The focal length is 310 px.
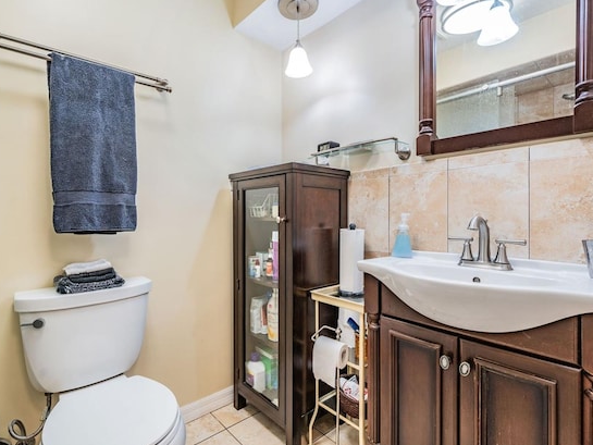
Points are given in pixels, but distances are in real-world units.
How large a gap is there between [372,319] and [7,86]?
1643 mm

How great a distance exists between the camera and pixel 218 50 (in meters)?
1.80

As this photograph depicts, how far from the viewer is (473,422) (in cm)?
92

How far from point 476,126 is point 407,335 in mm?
862

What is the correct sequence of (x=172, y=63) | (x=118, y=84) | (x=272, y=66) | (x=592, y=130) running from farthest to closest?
(x=272, y=66)
(x=172, y=63)
(x=118, y=84)
(x=592, y=130)

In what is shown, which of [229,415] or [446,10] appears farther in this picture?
[229,415]

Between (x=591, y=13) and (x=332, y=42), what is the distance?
1.13 metres

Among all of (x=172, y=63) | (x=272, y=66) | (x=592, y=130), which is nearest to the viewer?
(x=592, y=130)

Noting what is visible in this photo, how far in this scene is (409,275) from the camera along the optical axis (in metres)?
0.95

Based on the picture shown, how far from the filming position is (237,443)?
151cm

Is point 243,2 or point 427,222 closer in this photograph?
point 427,222

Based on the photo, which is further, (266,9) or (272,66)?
(272,66)

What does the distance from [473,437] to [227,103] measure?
184cm

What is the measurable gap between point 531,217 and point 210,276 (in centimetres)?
148

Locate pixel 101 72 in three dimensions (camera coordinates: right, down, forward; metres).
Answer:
(-0.81, -0.62, 1.26)

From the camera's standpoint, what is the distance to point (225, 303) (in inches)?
72.2

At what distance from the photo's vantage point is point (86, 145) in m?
1.20

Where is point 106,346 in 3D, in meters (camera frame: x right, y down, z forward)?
(-0.77, 0.50, 1.22)

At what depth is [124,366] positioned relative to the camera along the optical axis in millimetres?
1286

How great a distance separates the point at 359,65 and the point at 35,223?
1678 millimetres

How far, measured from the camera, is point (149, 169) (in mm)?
1516

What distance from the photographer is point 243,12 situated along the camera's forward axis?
1.80m

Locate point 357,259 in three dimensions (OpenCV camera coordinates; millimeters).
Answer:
(271, 167, 1439)
